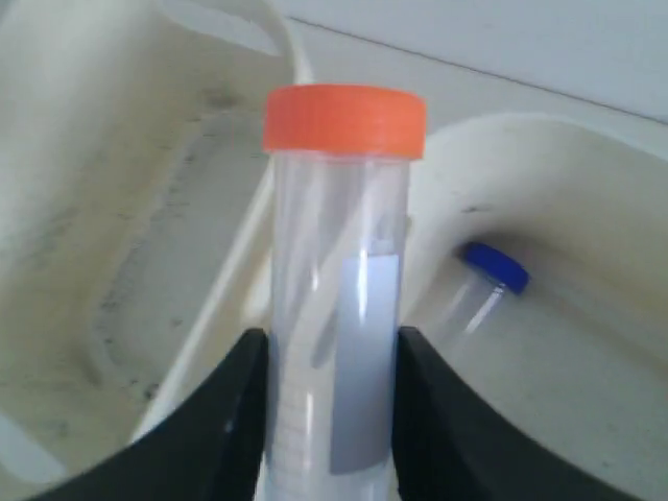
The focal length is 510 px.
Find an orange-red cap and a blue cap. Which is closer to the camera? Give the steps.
Orange-red cap: at (330, 119), depth: about 8.8 cm
Blue cap: at (499, 266), depth: about 27.0 cm
Depths: 8.8 < 27.0
Closer to the camera: orange-red cap
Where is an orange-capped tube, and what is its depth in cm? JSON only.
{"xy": [344, 143], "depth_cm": 8.8}
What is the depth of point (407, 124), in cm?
9.2
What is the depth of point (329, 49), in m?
0.359
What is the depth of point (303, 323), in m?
0.094
